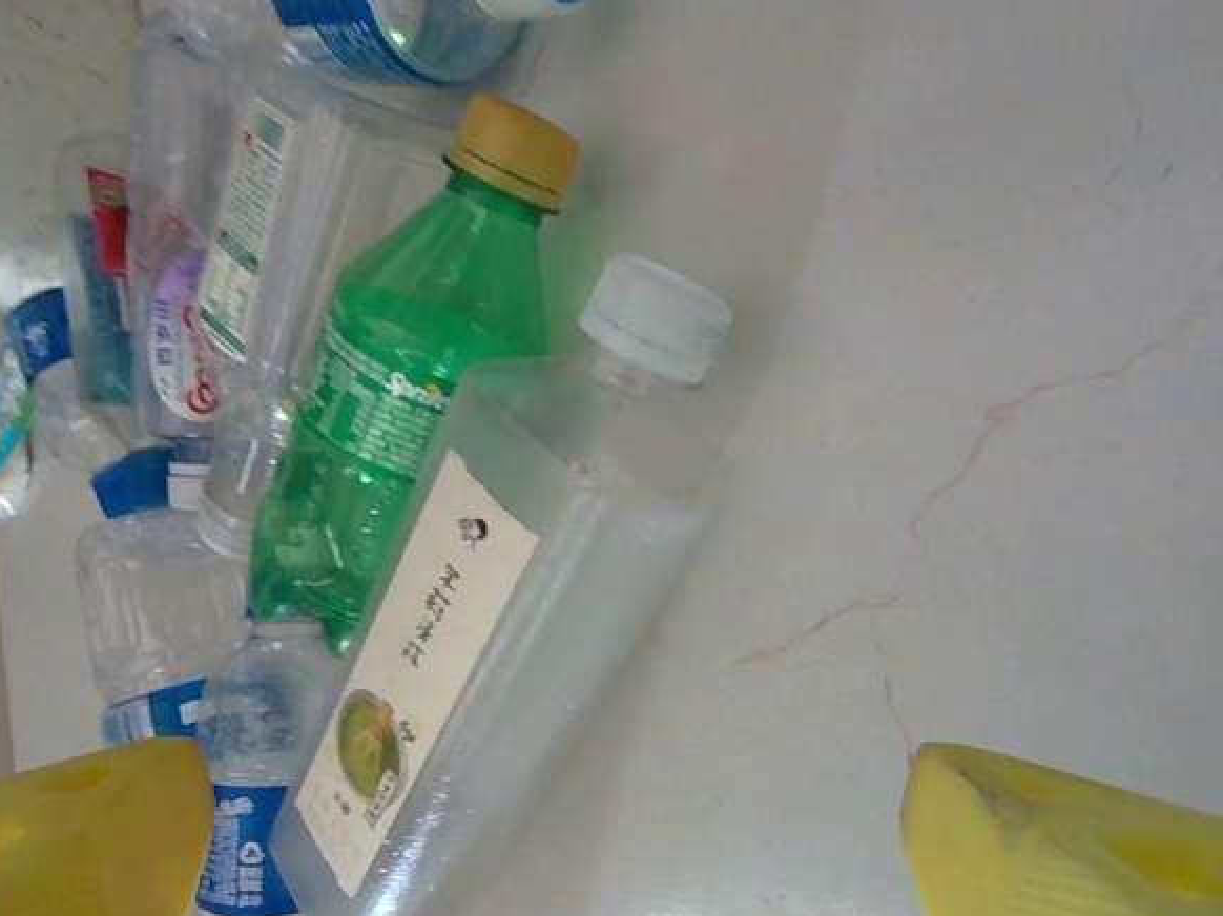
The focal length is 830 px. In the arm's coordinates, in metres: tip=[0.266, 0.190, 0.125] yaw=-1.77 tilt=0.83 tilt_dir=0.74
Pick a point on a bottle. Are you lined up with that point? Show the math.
Bottle: at (440, 297)
Where the gripper would land if it went straight down: (904, 638)
Offset right in the picture ~ -0.095 m
Offset up in the picture ~ 0.079 m
Picture right, in the arm's axes = (cos(yaw), sin(yaw)) = (cos(-1.77), sin(-1.77)) = (-0.198, -0.980)
Picture up, in the arm's axes = (-sin(yaw), cos(yaw)) = (0.980, -0.198)
Move = offset right * picture right + offset up * picture up = -0.095 * (-0.198, -0.980) + 0.079 * (0.980, -0.198) = (0.096, 0.077) m
New position = tip + move = (0.266, 0.190) + (0.096, 0.077) = (0.362, 0.267) m
Length of the move = sqrt(0.096**2 + 0.077**2) = 0.123 m
Lined up (within 0.02 m)? 0.123 >= 0.02, so no
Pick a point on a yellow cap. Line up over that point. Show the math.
Yellow cap: at (511, 150)
Where the gripper would land if it went straight down: (904, 638)
Offset right in the picture ~ -0.078 m
Offset up in the picture ~ 0.112 m
Picture right, in the arm's axes = (cos(yaw), sin(yaw)) = (cos(-1.77), sin(-1.77)) = (-0.198, -0.980)
Picture up, in the arm's axes = (-sin(yaw), cos(yaw)) = (0.980, -0.198)
Move = offset right * picture right + offset up * picture up = -0.078 * (-0.198, -0.980) + 0.112 * (0.980, -0.198) = (0.125, 0.054) m
New position = tip + move = (0.266, 0.190) + (0.125, 0.054) = (0.391, 0.244) m
Length of the move = sqrt(0.125**2 + 0.054**2) = 0.136 m
Already lined up (within 0.02 m)? 0.136 >= 0.02, so no
